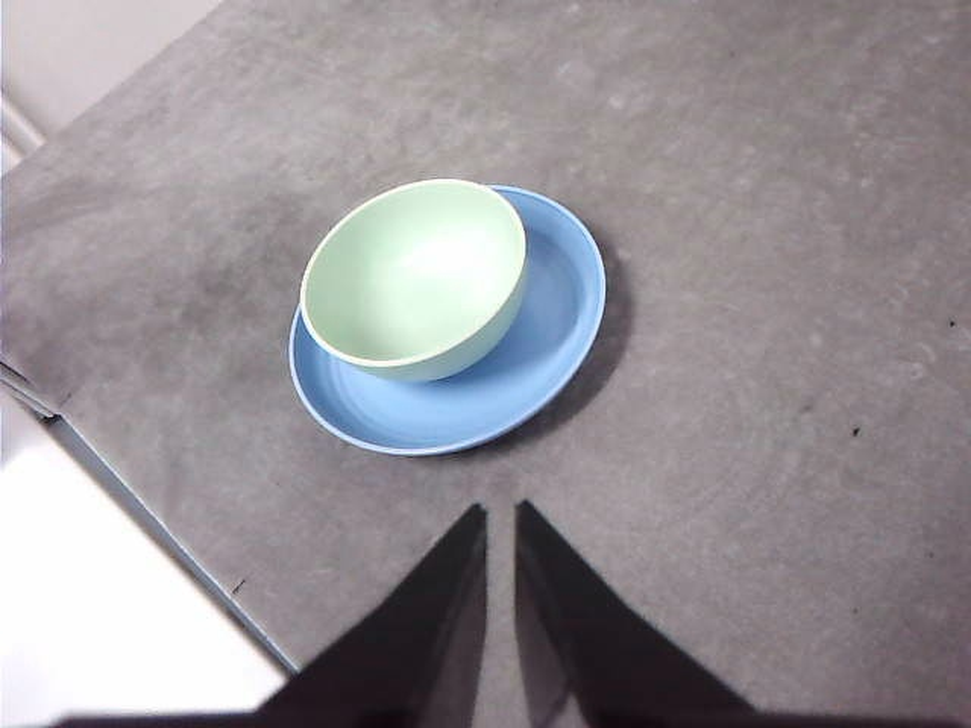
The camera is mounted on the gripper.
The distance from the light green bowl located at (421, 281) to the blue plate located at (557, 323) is 99 mm.
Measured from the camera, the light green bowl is 442 mm away.
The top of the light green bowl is 58 mm above the table.
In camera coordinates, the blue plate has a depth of 401 mm.
